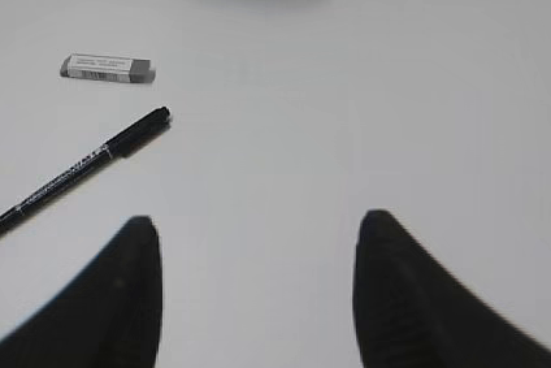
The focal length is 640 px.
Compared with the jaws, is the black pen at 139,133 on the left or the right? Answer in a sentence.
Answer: Compared with the jaws, the black pen at 139,133 is off to the left.
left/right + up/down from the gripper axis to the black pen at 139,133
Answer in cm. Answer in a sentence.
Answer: To line the gripper up with the black pen at 139,133 in its own frame, it should move 7.4 centimetres left and 9.9 centimetres down.
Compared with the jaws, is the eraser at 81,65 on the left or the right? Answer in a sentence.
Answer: Compared with the jaws, the eraser at 81,65 is off to the left.
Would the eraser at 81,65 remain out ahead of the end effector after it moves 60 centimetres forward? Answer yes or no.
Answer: No
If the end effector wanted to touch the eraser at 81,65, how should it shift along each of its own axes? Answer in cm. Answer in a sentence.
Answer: The TCP reaches the eraser at 81,65 after a tool-frame translation of 11.9 centimetres left, 7.0 centimetres down and 32.7 centimetres forward.
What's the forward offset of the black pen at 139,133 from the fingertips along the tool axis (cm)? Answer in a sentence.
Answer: Ignoring sideways offset, the black pen at 139,133 is ahead of the fingertips along the gripper's pointing direction by 27.5 centimetres.
